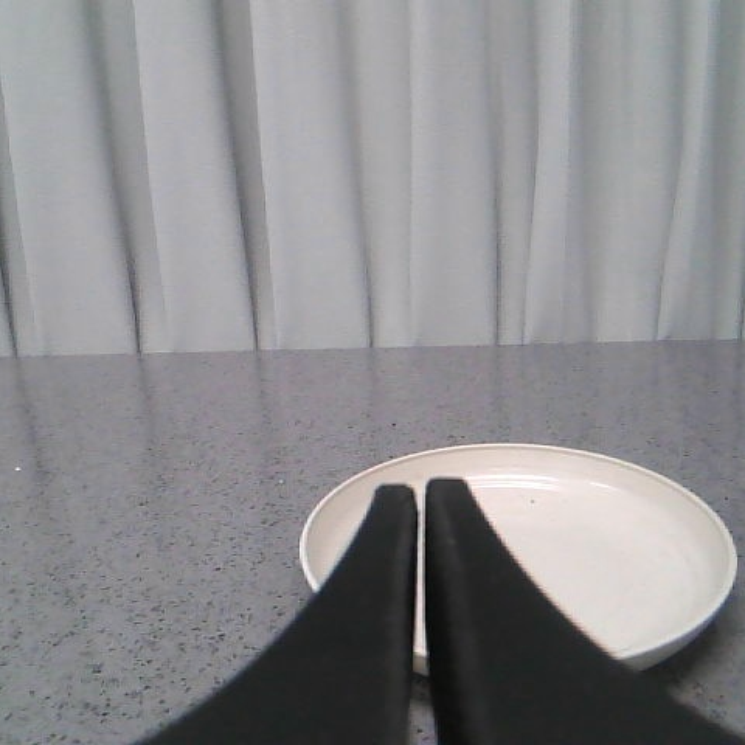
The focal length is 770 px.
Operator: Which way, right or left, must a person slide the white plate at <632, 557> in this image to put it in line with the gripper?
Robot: left
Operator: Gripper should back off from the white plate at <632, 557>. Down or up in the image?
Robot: up
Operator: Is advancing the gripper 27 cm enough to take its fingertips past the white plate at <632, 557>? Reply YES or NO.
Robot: YES
